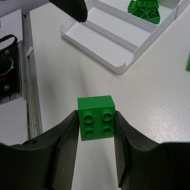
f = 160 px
Q: Please compute the straight-line distance between pixel (130, 75) and pixel (165, 117). I need it in millimeters. Digits only.
A: 134
Q: What's the camera depth reading for pixel (165, 117)? I need it in millimeters. Digits only.
A: 330
Q: Depth reading at pixel (152, 21)? I need it in millimeters. Digits only.
A: 426
Q: Could you figure out which of the square green brick located at (96, 117) and pixel (17, 156) is farther away?
A: square green brick located at (96, 117)
